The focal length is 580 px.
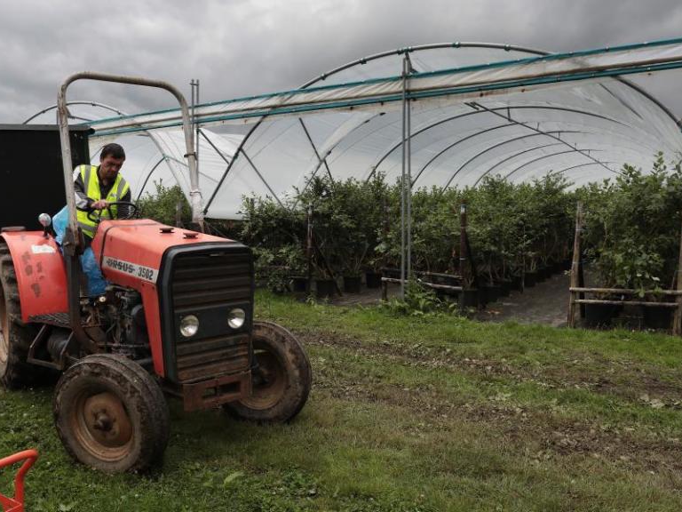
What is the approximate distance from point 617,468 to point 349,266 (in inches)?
279

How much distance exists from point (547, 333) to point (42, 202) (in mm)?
5792

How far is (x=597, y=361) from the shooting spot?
578cm

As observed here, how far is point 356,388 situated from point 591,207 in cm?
485

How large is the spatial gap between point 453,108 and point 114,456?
8840mm

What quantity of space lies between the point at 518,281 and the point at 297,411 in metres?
7.33

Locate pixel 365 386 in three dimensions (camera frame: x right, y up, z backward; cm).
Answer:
(21, -113, -499)

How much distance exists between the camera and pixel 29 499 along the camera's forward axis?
3.08 meters

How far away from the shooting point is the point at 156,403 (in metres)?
3.13

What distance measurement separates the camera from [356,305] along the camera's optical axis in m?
8.97

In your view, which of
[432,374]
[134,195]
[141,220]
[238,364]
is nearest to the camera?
[238,364]

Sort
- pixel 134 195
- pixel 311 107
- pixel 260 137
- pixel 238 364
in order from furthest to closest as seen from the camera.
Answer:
pixel 134 195 → pixel 260 137 → pixel 311 107 → pixel 238 364

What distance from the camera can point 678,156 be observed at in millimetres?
7886

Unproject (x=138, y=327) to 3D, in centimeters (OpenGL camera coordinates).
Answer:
(-126, -45, -359)

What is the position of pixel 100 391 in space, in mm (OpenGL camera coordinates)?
(-1418, -799, -3381)

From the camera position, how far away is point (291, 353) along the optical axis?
156 inches

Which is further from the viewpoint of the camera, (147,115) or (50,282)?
(147,115)

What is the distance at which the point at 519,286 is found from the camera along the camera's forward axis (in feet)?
34.3

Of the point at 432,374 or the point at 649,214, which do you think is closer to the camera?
the point at 432,374

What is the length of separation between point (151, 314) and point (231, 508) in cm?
119

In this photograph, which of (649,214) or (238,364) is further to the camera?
(649,214)

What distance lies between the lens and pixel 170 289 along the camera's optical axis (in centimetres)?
331

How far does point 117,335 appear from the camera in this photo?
3.79 m
